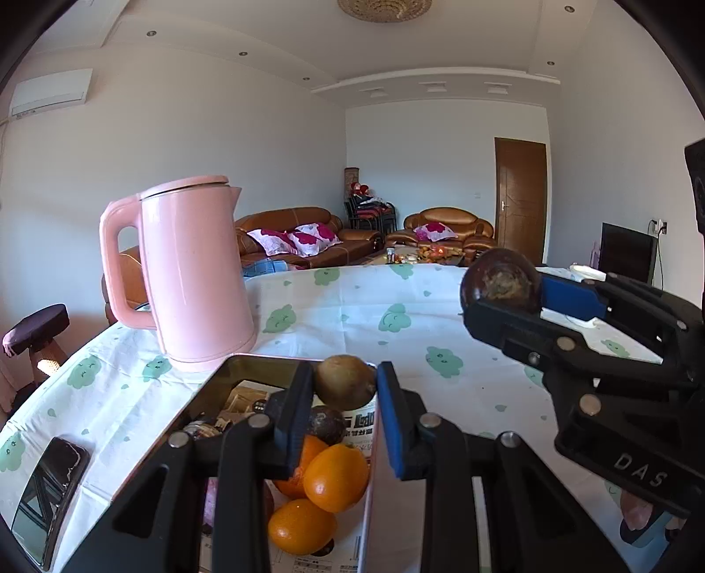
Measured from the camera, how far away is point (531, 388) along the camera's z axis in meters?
0.233

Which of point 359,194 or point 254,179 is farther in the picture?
point 359,194

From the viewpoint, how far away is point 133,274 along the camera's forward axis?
103.0 centimetres

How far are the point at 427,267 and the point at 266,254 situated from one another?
6.718 feet

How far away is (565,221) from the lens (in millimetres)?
2652

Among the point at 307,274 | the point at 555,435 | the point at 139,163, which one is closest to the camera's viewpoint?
the point at 555,435

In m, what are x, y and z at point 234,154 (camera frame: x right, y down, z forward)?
(-1.209, -1.605, 2.442)

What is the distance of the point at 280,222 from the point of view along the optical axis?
287.1cm

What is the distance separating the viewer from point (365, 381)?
0.110 m

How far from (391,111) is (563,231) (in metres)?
3.321

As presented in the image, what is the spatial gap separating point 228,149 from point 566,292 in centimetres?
309.9

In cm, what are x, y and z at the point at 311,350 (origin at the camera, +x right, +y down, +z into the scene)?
(-4.2, 6.1, 33.0)

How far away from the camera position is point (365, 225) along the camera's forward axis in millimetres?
4040

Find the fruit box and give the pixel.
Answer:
(368,507)

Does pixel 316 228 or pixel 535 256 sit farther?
pixel 535 256

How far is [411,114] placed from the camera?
3.578m

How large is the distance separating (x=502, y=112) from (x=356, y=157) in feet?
8.823

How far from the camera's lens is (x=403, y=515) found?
0.133 meters
